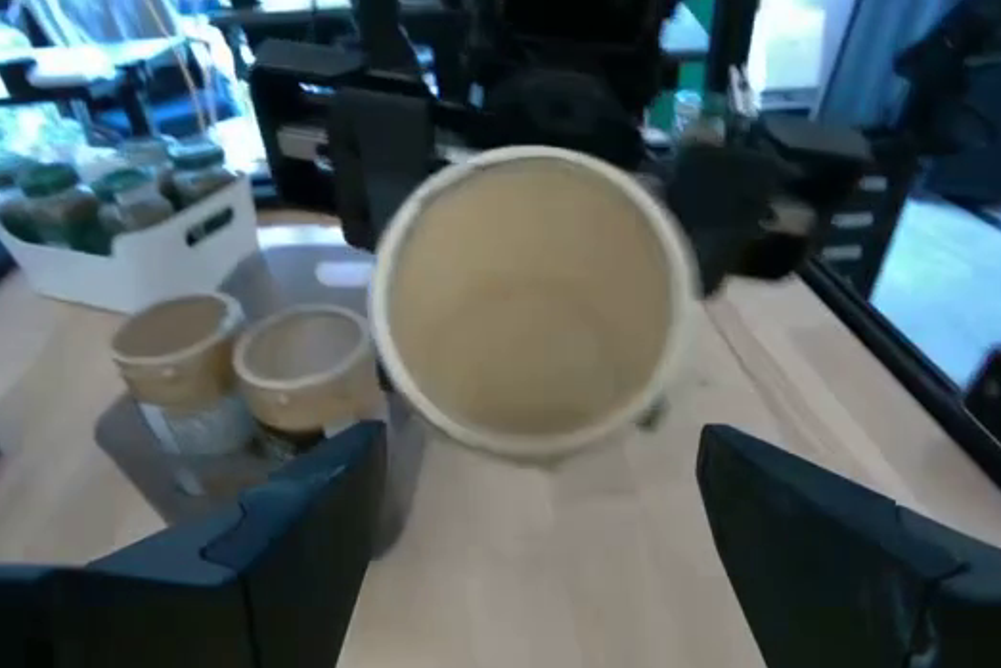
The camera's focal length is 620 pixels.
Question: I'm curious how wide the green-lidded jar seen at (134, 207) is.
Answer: 4.4 cm.

